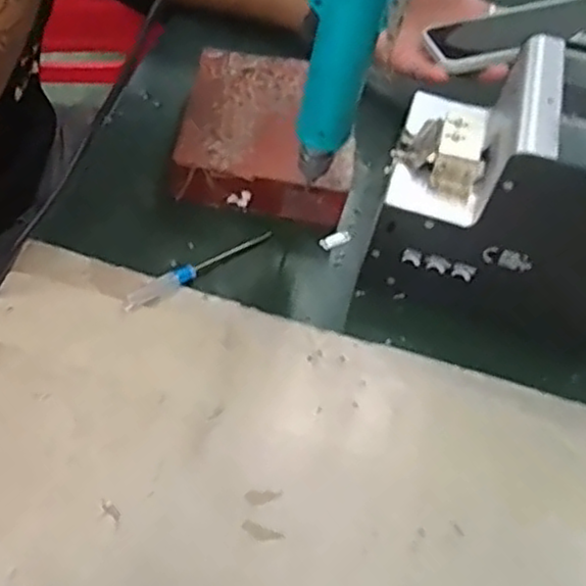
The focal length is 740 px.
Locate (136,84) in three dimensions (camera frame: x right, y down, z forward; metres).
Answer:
(-0.134, -0.179, 0.610)

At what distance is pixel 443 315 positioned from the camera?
0.52m

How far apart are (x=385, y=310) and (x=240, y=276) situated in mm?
103

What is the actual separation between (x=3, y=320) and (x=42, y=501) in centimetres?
12.1

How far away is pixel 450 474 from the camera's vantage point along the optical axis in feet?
1.48

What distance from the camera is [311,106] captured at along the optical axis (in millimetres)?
439

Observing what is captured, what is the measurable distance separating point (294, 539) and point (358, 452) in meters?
0.07

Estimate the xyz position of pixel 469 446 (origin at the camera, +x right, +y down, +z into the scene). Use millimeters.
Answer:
(102, 89, 462)

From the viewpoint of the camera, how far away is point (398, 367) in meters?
0.49

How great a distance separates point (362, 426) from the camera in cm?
46.0

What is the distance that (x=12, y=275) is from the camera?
478mm

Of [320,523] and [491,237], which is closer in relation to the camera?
[320,523]

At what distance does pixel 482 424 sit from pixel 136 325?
0.725ft

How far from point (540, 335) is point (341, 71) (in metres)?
0.22

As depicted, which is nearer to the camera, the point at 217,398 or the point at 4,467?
the point at 4,467

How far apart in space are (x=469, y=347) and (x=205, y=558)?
0.23m

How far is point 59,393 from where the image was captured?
438mm

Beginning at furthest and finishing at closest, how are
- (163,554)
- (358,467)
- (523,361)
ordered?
(523,361) → (358,467) → (163,554)

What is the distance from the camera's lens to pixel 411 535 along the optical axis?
0.43 meters

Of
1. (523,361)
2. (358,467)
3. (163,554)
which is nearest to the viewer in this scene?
(163,554)

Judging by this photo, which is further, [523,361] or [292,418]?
[523,361]

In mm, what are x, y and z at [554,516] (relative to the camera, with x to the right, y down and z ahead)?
(143, 122, 443)

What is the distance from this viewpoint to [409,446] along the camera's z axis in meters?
0.46
